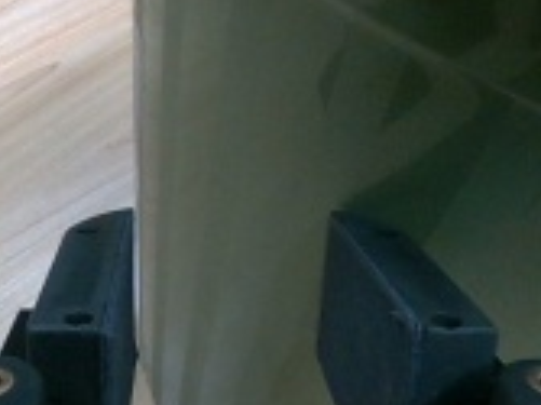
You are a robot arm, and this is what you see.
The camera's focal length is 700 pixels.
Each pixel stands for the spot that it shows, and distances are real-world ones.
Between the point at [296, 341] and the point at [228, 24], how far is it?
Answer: 60mm.
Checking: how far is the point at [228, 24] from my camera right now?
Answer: 110mm.
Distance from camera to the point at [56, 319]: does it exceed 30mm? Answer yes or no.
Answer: Yes.
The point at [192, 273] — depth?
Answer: 155mm.
